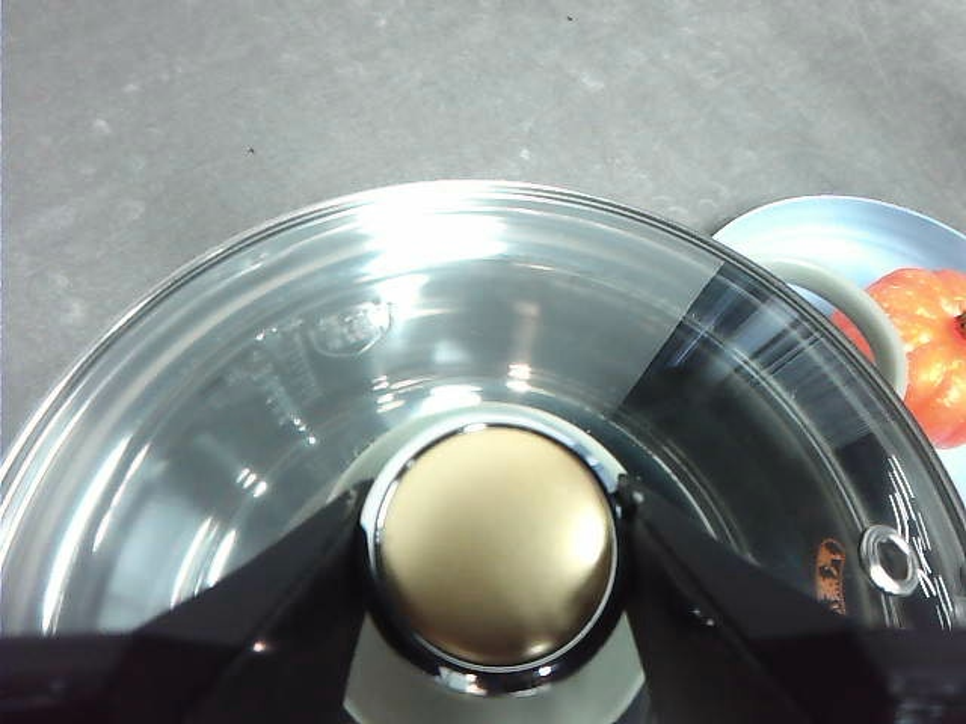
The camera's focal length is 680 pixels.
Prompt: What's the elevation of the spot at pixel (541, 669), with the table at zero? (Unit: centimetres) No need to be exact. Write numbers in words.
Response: Nineteen centimetres

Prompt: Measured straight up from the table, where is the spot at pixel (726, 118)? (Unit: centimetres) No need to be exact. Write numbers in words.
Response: Zero centimetres

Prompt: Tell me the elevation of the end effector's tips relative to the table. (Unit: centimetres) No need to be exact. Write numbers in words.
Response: Seventeen centimetres

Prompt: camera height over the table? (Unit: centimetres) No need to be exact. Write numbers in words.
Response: Thirty-one centimetres

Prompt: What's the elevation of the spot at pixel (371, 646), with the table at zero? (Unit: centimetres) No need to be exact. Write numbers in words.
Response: Eighteen centimetres

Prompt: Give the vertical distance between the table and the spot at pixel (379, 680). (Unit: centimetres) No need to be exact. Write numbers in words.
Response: Seventeen centimetres

